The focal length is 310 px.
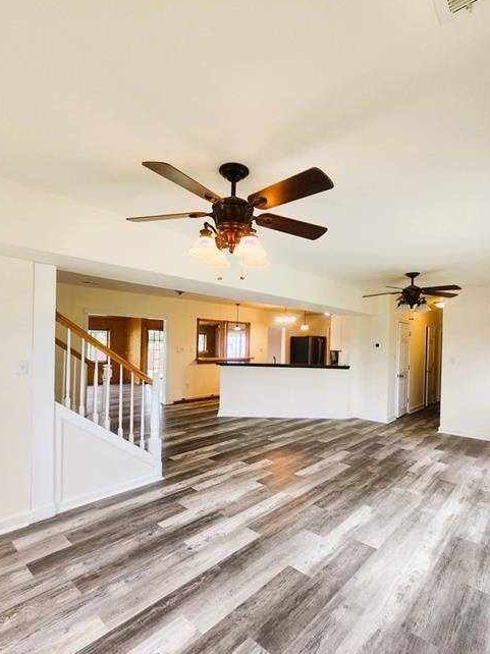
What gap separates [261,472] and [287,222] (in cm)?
286

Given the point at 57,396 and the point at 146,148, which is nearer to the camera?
the point at 146,148

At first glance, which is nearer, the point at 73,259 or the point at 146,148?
the point at 146,148

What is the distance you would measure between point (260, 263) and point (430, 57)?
44.3 inches

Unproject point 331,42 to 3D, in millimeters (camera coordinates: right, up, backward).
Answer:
(313, 1018, -1194)

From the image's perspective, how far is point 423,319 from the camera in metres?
7.80

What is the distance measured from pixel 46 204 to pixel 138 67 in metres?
1.52

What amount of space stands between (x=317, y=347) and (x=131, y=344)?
6.81 metres

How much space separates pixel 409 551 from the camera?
2217 mm

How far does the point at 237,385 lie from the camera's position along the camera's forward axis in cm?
656

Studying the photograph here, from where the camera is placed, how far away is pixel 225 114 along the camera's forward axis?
61.6 inches

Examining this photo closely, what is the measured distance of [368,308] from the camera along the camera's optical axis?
20.1ft

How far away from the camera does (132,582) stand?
1.91 meters

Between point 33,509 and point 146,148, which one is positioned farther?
point 33,509

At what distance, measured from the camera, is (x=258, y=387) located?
6539mm

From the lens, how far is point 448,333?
5.64 metres

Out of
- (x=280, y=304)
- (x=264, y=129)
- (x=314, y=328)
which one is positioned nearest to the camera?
(x=264, y=129)

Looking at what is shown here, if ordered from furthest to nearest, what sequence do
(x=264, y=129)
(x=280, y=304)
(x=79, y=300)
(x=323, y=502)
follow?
(x=79, y=300)
(x=280, y=304)
(x=323, y=502)
(x=264, y=129)

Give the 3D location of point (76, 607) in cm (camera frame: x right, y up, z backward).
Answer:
(-96, -161, -171)

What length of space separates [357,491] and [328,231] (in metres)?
2.62

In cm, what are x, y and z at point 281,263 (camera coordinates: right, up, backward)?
(49, 82, -420)

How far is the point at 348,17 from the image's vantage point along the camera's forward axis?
3.64 ft

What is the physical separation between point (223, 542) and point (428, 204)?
3.00 metres
